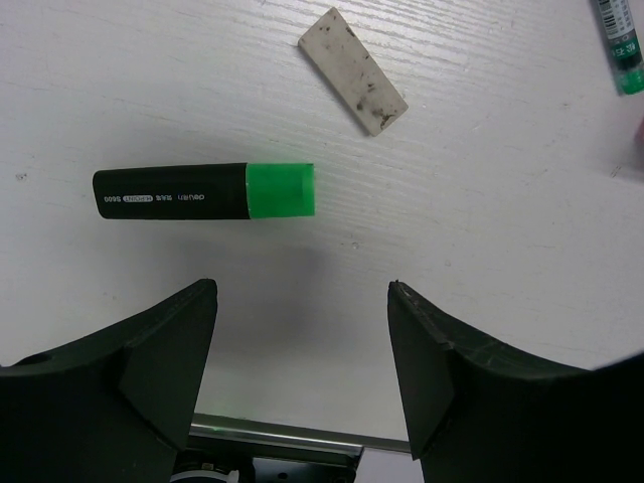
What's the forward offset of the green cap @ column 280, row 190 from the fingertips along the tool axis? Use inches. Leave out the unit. 2.2
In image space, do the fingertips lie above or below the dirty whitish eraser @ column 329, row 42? below
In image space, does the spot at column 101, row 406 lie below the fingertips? yes
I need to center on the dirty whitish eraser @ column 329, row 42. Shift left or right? right
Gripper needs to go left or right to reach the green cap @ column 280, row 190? left
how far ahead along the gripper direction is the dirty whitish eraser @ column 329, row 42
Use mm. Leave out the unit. 91
